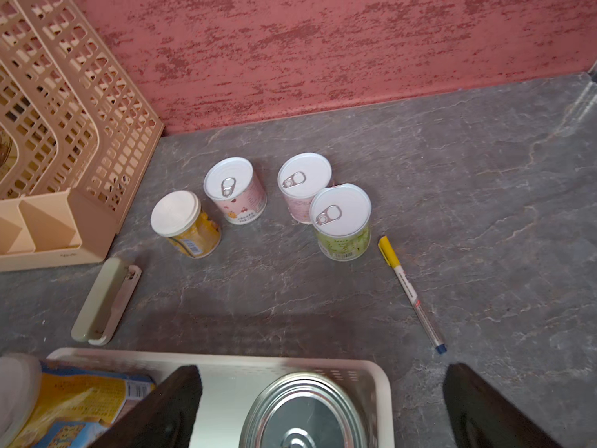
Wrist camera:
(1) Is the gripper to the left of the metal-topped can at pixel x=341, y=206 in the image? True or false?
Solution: True.
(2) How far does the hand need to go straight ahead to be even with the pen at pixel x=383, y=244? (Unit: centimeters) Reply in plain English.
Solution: Approximately 24.2 centimetres.
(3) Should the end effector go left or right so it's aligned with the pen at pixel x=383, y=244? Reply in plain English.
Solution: Right.
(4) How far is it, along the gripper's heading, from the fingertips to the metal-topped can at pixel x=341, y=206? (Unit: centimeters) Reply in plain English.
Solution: Estimated 24.1 centimetres.
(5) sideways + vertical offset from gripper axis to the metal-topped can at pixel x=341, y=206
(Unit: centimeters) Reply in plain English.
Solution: It's 2.7 centimetres right and 3.3 centimetres down.
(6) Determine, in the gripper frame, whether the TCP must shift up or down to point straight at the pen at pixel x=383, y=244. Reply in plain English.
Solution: It's down.
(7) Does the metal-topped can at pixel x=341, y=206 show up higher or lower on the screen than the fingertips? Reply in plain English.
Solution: In the 2D image, the metal-topped can at pixel x=341, y=206 appears higher than the fingertips.
